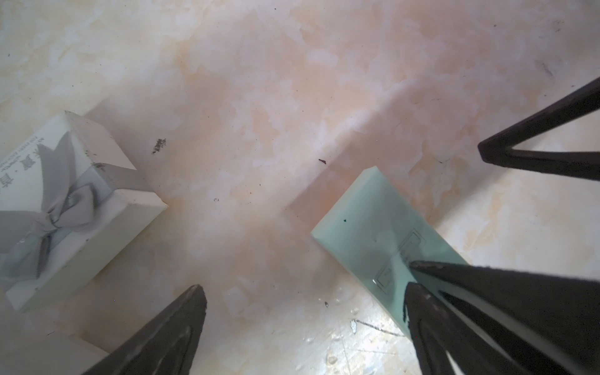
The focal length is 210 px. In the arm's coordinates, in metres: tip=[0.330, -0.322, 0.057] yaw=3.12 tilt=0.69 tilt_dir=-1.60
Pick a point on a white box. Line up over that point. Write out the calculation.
White box: pixel (74, 207)
Where the gripper would land: (302, 275)
Error right in the image ≈ -0.119 m
Error up in the image ≈ 0.039 m
Image right, in the arm's axes = (cos(yaw), sin(yaw)) = (cos(3.12), sin(3.12)) = (-1.000, 0.022)
Image up, in the arm's axes = (-sin(yaw), cos(yaw)) = (-0.022, -1.000)
Move = error right × image right + error up × image up = -0.119 × (-1.000, 0.022) + 0.039 × (-0.022, -1.000) = (0.118, -0.042) m
Target = tip + move = (0.330, -0.322) + (0.118, -0.042) = (0.448, -0.364) m
Distance to move = √(0.118² + (-0.042)²) = 0.125 m
Lined up before moving (within 0.02 m)? 0.125 ≥ 0.02, so no
